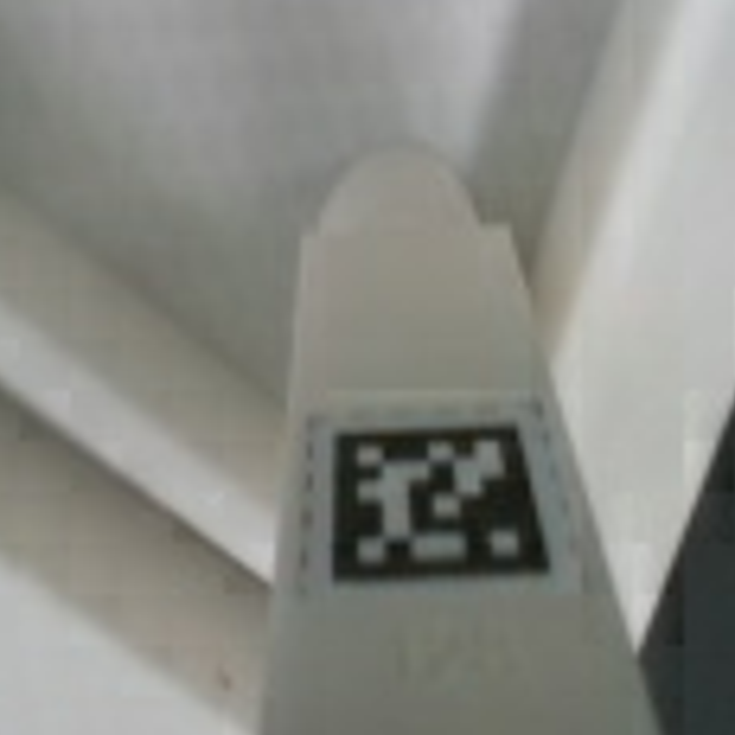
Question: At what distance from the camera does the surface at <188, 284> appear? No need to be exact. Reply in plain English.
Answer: The camera is separated from the surface at <188, 284> by 18 centimetres.

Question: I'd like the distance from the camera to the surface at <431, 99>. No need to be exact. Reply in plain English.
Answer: In camera coordinates, the surface at <431, 99> has a depth of 17 centimetres.

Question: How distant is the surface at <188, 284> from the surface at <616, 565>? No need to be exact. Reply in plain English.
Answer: From the surface at <616, 565> to the surface at <188, 284> it is 8 centimetres.

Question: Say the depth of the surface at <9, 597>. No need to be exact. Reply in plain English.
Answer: The surface at <9, 597> is at a depth of 16 centimetres.

